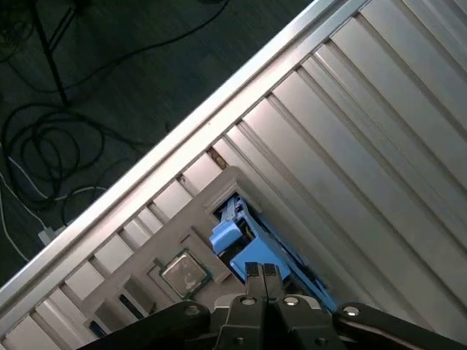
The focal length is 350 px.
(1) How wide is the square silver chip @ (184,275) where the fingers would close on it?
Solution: Roughly 3.6 centimetres.
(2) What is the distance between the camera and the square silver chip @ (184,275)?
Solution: Roughly 32.1 centimetres.
